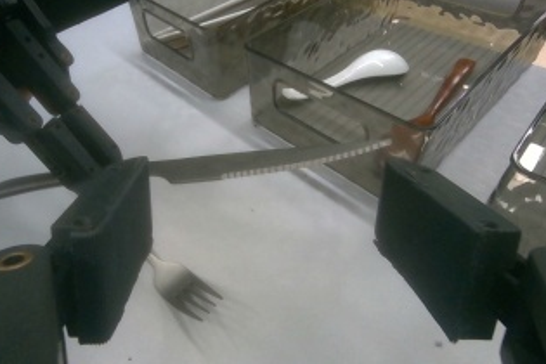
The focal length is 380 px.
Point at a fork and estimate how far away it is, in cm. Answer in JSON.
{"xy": [181, 286], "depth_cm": 24.2}
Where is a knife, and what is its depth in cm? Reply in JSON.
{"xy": [247, 163], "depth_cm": 17.3}
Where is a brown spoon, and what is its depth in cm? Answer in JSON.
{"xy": [408, 137], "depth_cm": 22.4}
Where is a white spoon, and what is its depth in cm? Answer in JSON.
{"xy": [380, 63], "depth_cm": 35.9}
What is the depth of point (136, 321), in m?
0.230
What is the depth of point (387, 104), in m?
0.342
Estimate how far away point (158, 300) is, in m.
0.238
